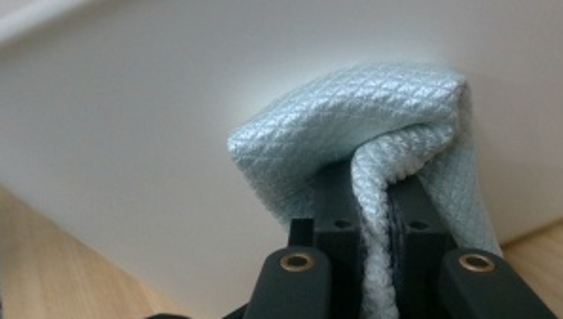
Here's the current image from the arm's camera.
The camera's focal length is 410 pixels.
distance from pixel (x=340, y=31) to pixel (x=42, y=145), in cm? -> 8.8 centimetres
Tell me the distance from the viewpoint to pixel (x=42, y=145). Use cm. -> 12.1 centimetres
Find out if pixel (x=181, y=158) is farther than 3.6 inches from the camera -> yes
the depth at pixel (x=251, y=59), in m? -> 0.090 metres
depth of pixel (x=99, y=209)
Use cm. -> 13.6 centimetres
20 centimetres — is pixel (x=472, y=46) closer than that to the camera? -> yes
